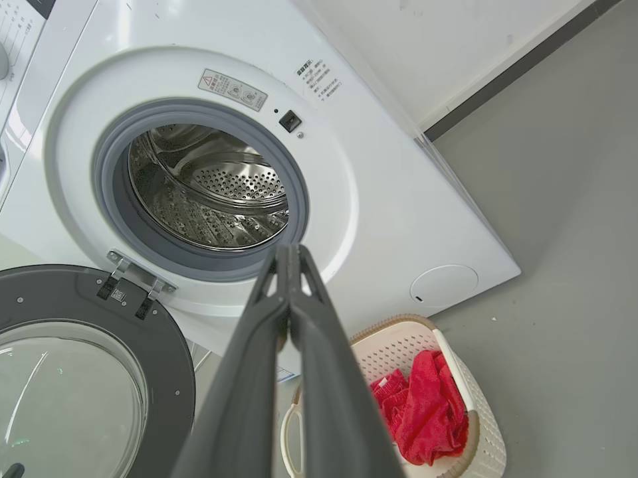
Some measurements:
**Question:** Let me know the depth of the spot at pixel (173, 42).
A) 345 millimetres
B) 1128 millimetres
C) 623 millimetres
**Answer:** A)

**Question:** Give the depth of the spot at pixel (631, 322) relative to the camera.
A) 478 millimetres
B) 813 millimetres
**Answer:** A)

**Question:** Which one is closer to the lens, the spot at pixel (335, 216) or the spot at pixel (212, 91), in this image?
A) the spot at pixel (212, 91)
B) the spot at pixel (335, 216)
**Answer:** A)

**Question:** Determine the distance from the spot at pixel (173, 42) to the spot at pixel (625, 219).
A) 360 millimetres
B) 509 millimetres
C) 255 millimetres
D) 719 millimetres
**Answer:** D)

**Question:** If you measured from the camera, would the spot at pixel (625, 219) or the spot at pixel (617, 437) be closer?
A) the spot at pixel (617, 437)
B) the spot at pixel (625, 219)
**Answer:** A)

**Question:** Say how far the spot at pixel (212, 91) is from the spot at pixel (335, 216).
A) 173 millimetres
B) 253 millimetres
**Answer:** B)

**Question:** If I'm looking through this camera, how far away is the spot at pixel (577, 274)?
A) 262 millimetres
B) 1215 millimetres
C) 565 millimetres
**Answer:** C)

